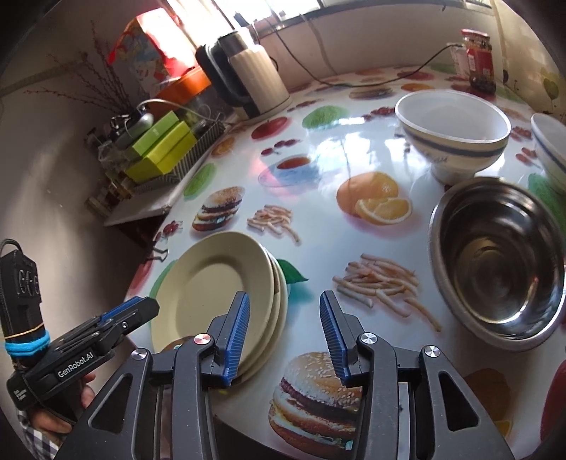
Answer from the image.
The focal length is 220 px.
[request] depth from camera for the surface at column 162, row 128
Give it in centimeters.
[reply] 45.3
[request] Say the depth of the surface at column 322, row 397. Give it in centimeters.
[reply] 11.9
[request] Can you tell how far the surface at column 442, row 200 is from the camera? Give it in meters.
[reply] 0.120
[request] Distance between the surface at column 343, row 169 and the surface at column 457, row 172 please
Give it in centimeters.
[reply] 13.4
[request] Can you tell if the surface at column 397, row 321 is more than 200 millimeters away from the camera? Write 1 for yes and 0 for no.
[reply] 0
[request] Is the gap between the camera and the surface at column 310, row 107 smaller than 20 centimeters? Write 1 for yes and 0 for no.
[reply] 0
